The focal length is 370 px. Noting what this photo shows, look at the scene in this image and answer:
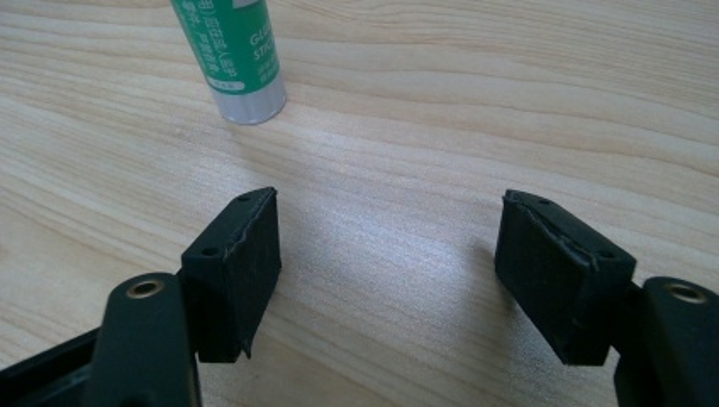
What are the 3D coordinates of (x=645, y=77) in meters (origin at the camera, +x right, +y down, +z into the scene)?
(0.112, -0.049, 0.143)

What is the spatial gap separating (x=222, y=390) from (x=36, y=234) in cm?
7.6

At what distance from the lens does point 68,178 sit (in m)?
0.12

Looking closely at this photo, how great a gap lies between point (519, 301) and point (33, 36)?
0.678 ft

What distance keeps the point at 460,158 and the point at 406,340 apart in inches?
2.43

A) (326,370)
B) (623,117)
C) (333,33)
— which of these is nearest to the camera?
(326,370)

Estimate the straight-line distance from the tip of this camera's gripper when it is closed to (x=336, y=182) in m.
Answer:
0.02

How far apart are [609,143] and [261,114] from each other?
121mm

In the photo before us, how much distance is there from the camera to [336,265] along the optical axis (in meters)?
0.10

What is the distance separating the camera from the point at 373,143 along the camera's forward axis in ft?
0.41

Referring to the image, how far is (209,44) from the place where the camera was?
10.1 centimetres

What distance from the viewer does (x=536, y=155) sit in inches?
4.91

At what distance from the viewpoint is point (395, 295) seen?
0.10 metres

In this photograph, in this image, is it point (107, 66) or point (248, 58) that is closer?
point (248, 58)

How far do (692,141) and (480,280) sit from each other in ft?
0.32

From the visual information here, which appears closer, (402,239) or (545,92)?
(402,239)

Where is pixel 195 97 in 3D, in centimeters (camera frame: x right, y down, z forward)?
(-6.1, -3.9, 13.6)

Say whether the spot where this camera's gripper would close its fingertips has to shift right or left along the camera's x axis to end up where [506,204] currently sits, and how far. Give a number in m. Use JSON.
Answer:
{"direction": "right", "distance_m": 0.026}

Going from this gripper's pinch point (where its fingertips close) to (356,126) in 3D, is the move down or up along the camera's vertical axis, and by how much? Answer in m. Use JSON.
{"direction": "up", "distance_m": 0.034}

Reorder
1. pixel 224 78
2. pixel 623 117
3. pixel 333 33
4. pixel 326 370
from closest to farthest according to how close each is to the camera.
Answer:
pixel 326 370 < pixel 224 78 < pixel 623 117 < pixel 333 33

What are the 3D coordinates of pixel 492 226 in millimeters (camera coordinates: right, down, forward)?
(40, 7, 111)

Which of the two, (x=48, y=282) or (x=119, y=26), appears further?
(x=119, y=26)

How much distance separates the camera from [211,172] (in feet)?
0.40

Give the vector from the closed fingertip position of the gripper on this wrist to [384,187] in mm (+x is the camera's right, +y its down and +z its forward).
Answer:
(-1, -12, 6)

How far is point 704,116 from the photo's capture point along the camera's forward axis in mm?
133

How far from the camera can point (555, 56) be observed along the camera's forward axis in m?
0.15

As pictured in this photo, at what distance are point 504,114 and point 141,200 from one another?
0.414 feet
